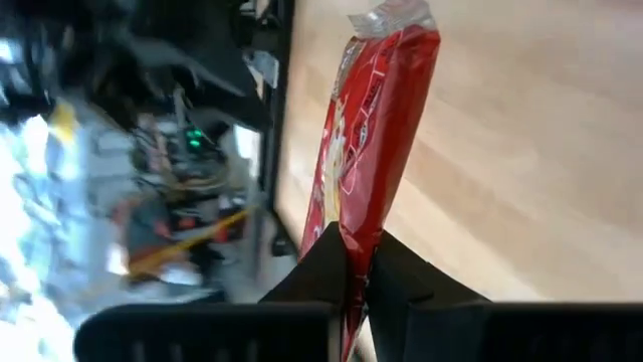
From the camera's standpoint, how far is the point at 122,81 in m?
0.234

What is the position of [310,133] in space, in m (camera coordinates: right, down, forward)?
(-0.021, -0.084, 0.535)

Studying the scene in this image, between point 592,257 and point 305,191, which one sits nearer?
point 592,257

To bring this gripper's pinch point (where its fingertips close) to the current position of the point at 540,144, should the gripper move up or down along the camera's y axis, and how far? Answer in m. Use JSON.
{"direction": "up", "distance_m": 0.048}

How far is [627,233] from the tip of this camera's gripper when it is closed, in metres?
0.194

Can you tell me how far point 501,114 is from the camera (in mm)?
250

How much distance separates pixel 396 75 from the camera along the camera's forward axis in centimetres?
7.5

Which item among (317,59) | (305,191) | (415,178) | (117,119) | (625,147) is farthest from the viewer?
(305,191)

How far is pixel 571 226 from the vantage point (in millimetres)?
221

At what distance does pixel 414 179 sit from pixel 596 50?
18.2cm

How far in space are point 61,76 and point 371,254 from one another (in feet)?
0.809

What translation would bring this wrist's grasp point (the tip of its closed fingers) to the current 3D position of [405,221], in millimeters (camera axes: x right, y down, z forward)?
(82, 23, 259)

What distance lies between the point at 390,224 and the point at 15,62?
364 mm

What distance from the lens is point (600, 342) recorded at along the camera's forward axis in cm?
3.6

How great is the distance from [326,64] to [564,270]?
1.207ft

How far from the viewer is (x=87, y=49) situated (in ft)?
0.715

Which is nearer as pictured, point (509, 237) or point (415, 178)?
point (509, 237)

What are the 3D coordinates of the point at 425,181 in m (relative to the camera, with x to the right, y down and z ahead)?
(0.104, -0.003, 0.332)

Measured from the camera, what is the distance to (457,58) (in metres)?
0.276

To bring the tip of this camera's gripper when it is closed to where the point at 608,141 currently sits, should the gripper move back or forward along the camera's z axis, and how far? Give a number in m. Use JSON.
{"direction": "forward", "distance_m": 0.086}

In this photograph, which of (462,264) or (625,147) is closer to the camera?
(625,147)

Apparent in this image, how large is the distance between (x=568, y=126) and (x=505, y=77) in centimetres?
5.7

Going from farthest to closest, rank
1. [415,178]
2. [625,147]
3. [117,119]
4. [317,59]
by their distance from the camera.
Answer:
[317,59] → [415,178] → [117,119] → [625,147]

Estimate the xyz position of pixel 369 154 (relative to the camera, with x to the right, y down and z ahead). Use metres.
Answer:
(0.011, -0.007, 0.081)

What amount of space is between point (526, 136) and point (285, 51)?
43.3cm

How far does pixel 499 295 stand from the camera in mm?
278

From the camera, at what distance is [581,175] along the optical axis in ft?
0.693
